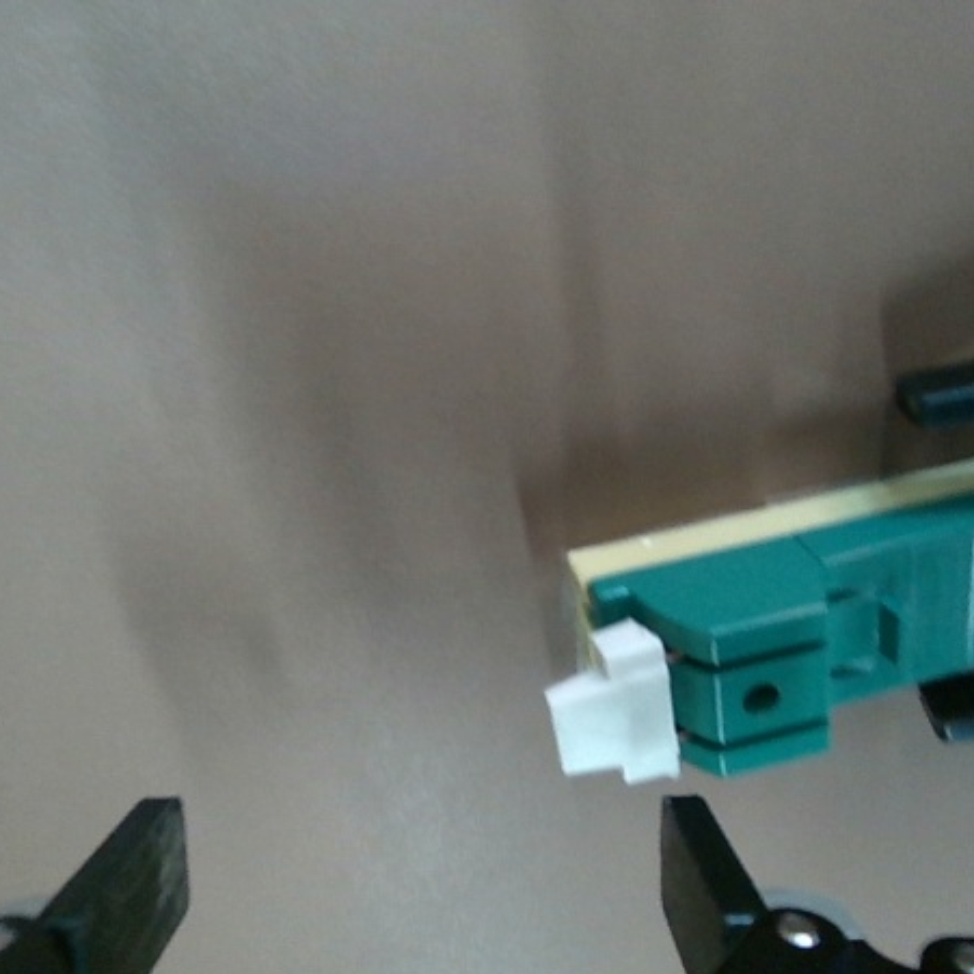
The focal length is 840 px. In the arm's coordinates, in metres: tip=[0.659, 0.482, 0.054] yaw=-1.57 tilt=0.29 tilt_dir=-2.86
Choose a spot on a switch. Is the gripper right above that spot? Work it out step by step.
Switch: pixel (841, 627)
Spot straight below the gripper: (414, 656)
Gap right in the picture ≈ 0.101 m
Gap up in the picture ≈ 0.018 m
Picture right, in the arm's axes = (cos(yaw), sin(yaw)) = (cos(-1.57), sin(-1.57)) = (0.001, -1.000)
Picture up, in the arm's axes = (-sin(yaw), cos(yaw)) = (1.000, 0.001)
Move = gap right · picture right + gap up · picture up = 0.101 · (0.001, -1.000) + 0.018 · (1.000, 0.001) = (0.018, -0.101) m
New position = tip + move = (0.659, 0.482) + (0.018, -0.101) = (0.677, 0.381) m
Length of the move = √(0.018² + (-0.101)²) = 0.103 m
Lined up (within 0.02 m)? 0.103 ≥ 0.02, so no
